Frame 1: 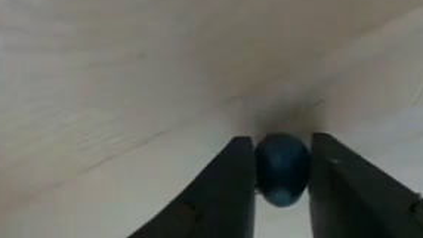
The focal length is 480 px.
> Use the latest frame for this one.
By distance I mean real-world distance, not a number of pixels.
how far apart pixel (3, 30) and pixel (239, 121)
5.5 cm.
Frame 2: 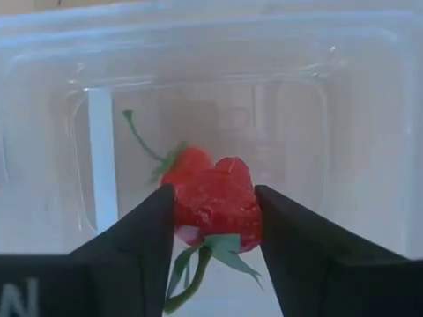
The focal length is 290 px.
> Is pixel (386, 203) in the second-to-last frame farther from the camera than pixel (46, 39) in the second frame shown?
No.
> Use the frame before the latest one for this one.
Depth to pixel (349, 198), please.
7.2 cm.
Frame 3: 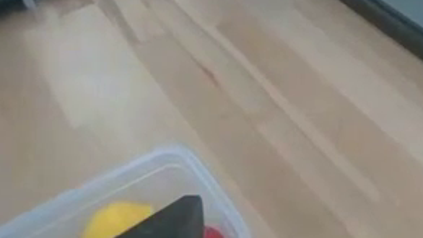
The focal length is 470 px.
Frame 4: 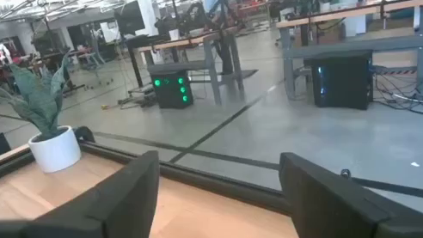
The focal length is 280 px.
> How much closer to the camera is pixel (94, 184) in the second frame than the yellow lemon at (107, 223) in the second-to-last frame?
19.7 cm.
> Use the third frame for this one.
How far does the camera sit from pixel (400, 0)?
202.7 cm.
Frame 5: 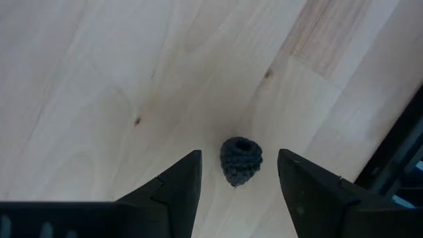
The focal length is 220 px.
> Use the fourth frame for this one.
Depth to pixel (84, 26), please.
416.9 cm.
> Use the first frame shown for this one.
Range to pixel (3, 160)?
12.0 cm.
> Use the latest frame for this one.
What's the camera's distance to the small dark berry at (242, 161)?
11.2 cm.
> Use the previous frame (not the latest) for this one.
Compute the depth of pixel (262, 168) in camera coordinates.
209.7 cm.
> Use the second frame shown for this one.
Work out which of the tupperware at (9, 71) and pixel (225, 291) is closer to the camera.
The tupperware at (9, 71).
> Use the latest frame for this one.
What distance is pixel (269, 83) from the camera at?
11.9 cm.
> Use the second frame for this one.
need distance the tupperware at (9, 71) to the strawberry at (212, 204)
12.7 cm.
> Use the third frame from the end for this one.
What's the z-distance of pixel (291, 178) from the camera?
40.2 cm.
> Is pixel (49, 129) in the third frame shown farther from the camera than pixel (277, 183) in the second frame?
Yes.
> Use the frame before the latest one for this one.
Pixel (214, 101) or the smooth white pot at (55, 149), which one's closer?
The smooth white pot at (55, 149).
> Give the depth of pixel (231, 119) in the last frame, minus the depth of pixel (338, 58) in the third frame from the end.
-37.6 cm.
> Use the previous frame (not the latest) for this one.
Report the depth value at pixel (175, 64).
361.3 cm.
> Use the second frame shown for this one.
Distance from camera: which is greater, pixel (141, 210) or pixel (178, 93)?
Pixel (178, 93).
